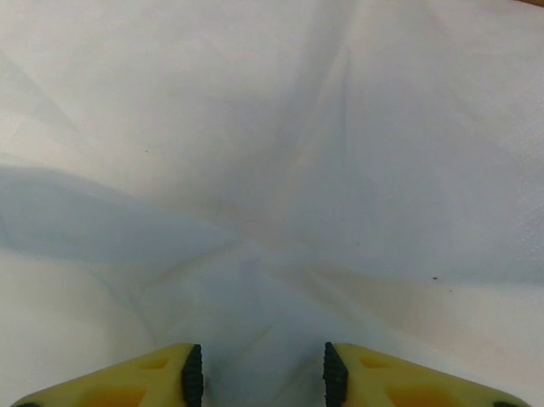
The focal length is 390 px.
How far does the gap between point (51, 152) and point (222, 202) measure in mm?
46

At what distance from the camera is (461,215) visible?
0.337 ft

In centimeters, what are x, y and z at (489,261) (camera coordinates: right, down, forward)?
(5.5, 1.5, 10.0)

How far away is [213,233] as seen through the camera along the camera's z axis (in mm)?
98

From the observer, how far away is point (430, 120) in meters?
0.109

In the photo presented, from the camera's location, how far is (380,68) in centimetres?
11.0

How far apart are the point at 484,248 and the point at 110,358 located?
0.317 feet

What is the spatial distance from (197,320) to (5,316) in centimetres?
4.5

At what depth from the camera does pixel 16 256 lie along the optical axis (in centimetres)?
9.0

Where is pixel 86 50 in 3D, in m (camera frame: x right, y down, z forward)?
(-0.050, -0.041, 0.104)

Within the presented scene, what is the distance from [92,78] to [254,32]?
4.5 centimetres

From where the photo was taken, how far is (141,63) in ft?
0.338

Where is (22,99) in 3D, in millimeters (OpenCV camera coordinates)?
(-66, -27, 101)

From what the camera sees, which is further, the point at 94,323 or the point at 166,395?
the point at 94,323

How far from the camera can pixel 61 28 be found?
10.5 cm

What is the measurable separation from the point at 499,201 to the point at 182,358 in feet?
0.291

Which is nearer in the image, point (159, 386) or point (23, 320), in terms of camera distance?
point (159, 386)

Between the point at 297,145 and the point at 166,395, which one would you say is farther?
the point at 297,145

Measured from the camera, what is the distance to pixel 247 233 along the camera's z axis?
0.098m

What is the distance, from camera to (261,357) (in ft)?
0.309
